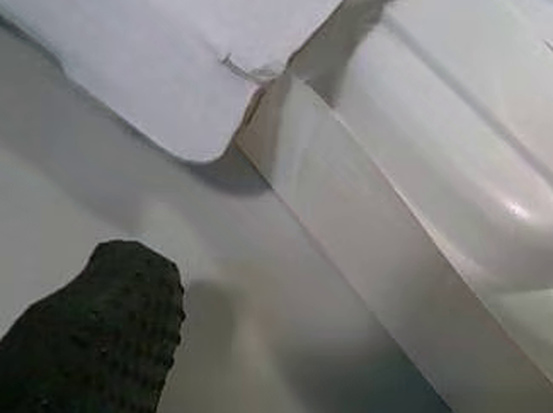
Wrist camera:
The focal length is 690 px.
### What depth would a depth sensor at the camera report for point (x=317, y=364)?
11.7 centimetres

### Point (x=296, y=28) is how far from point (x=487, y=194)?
4.1 centimetres

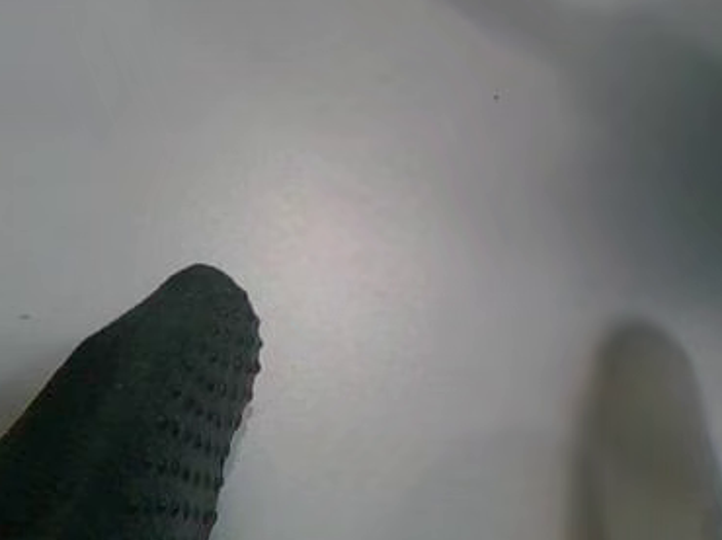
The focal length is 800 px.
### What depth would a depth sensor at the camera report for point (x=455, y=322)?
11.5 centimetres

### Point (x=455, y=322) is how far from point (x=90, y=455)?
6.2 centimetres

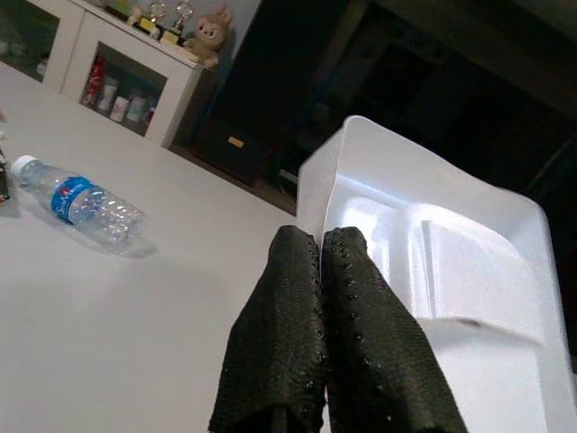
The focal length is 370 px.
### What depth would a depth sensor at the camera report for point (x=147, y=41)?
110.3 centimetres

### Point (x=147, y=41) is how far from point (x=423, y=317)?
122.1 centimetres

